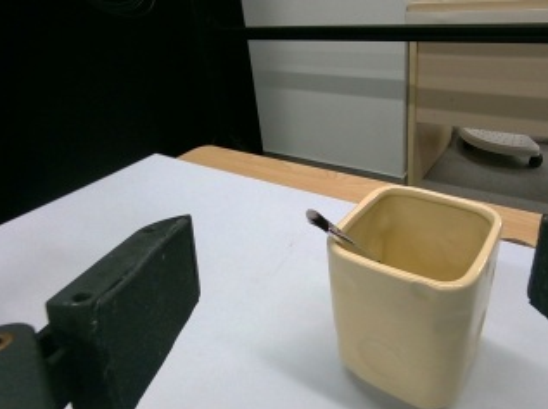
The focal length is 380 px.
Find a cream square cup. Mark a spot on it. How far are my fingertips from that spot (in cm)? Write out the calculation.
Where the fingertips would meet: pixel (360, 228), depth ≈ 11.2 cm
Cream square cup: pixel (408, 297), depth ≈ 17.7 cm
Ahead = object depth - fingertip depth = 17.7 - 11.2 = 6.5 cm
Right of the fingertips ≈ 2.8 cm
Down from the fingertips ≈ 3.7 cm
Distance = √(ahead² + right² + down²) = √(6.5² + 2.8² + 3.7²) = 8.0 cm
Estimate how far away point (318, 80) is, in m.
1.586
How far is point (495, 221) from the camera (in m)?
0.205
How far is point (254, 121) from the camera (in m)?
1.584
